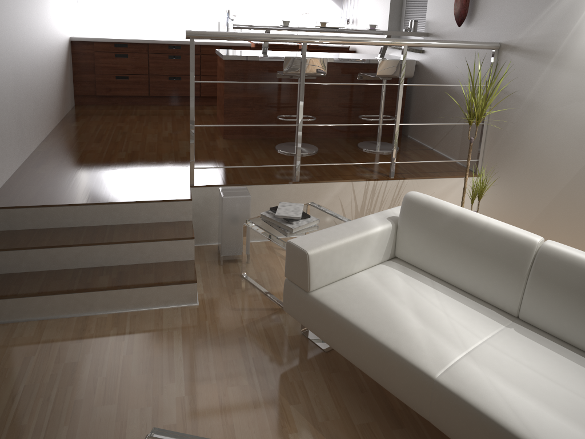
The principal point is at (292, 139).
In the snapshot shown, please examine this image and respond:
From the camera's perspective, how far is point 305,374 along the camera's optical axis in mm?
2352

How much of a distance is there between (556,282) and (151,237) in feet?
7.03

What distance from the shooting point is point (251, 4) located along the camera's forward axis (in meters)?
6.77

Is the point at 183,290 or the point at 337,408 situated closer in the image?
the point at 337,408

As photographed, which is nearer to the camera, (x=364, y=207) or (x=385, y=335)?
(x=385, y=335)

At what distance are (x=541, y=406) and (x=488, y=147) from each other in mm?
2500

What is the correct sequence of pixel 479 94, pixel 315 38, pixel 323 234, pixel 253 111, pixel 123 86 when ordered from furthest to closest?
pixel 123 86 → pixel 253 111 → pixel 315 38 → pixel 479 94 → pixel 323 234

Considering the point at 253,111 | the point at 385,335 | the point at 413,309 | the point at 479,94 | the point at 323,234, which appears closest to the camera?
the point at 385,335

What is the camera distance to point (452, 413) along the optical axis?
176 cm

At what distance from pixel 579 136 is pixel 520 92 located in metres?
0.61

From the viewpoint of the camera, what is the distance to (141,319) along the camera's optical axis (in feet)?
8.85

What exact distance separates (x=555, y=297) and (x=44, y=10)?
14.8 feet

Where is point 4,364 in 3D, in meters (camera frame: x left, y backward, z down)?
(1.33, -2.32, 1.04)

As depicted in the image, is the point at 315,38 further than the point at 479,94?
Yes

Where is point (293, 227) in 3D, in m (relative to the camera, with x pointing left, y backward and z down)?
(0.00, -2.86, 0.50)

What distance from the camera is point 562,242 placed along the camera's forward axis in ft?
10.5

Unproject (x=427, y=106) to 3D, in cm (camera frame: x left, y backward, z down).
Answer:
(-131, -483, -32)

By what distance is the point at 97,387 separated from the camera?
7.23 ft

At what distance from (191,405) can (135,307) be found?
0.81 m

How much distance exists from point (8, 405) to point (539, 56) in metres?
3.55

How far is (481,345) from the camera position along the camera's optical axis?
1.98m

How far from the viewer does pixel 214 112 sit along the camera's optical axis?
19.4 ft

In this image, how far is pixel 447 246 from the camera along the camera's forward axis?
96.4 inches
